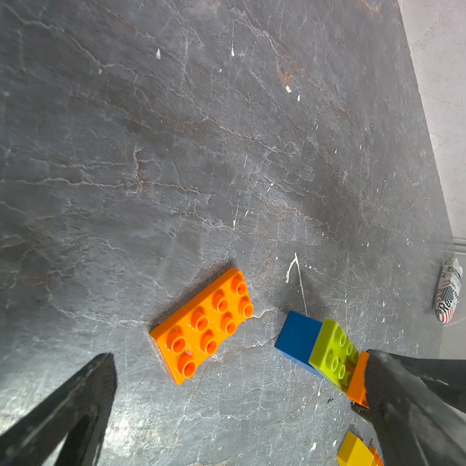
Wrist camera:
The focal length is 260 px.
Looking through the back of a transparency of this image, is the blue brick at (301, 329) on the right or left of the orange oblong brick at (190, 335)?
(1) right (2) left
2
Suppose the orange oblong brick at (190, 335) gets towed away from the blue brick at (301, 329). Which side of the orange oblong brick at (190, 335) is at the back, left or right?
(1) right (2) left
1
